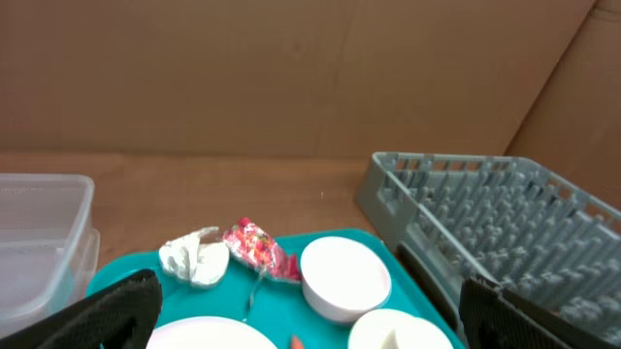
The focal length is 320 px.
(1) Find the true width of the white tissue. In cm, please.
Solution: 7.7
